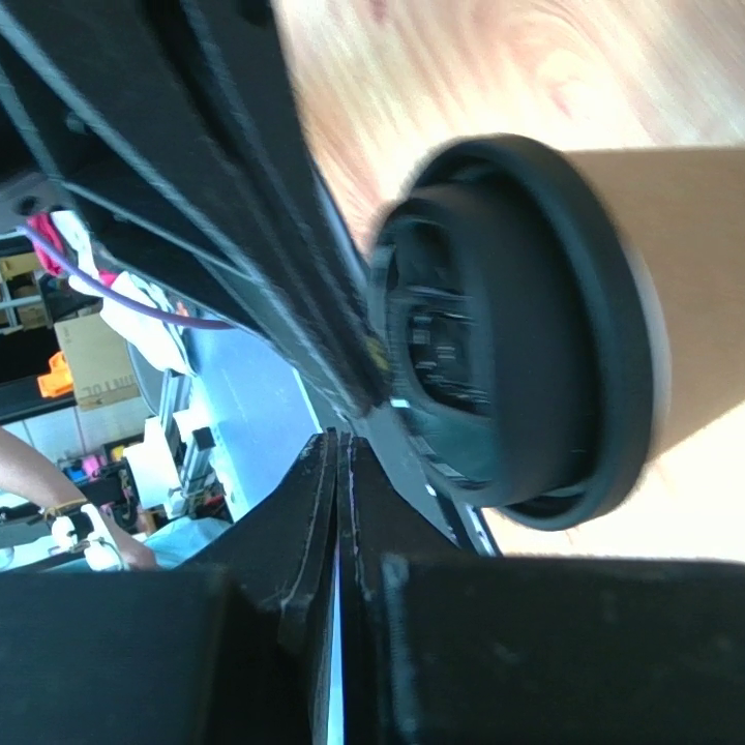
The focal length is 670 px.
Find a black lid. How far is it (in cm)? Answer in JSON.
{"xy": [505, 301], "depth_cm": 11.7}
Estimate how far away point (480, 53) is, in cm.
26.2
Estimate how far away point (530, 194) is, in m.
0.124
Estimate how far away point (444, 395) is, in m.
0.139
